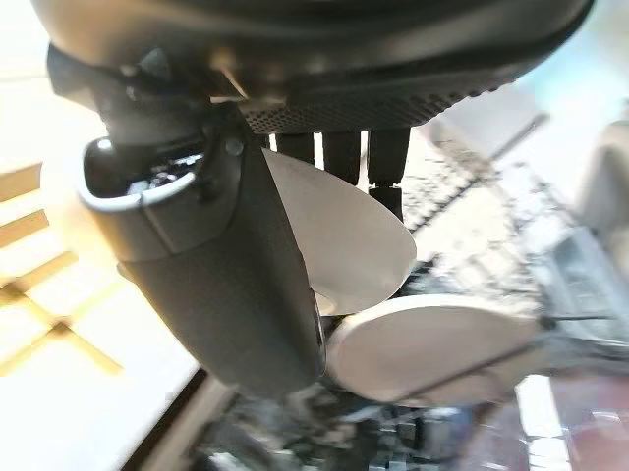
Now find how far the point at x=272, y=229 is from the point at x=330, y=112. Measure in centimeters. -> 3.3cm
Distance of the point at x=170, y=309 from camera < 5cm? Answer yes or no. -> no
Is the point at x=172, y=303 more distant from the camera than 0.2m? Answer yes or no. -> no
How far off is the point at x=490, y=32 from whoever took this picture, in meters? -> 0.043m
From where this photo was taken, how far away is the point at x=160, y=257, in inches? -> 2.2in
